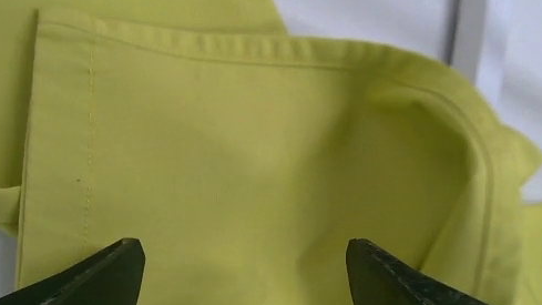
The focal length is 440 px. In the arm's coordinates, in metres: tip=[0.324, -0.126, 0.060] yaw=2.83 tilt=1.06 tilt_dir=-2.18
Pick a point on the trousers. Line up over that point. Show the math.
Trousers: at (256, 149)
Going straight down, the gripper lands at: (198, 245)
Error right in the image ≈ 0.026 m
Error up in the image ≈ 0.044 m
Image right, in the arm's axes = (cos(yaw), sin(yaw)) = (cos(2.83), sin(2.83)) = (-0.952, 0.307)
Image up, in the arm's axes = (-sin(yaw), cos(yaw)) = (-0.307, -0.952)
Move = error right · image right + error up · image up = 0.026 · (-0.952, 0.307) + 0.044 · (-0.307, -0.952) = (-0.038, -0.034) m
Goal = tip + move = (0.324, -0.126) + (-0.038, -0.034) = (0.286, -0.160) m
Distance to move = √((-0.038)² + (-0.034)²) = 0.051 m
Lined up before the move (within 0.02 m)? 0.051 ≥ 0.02, so no
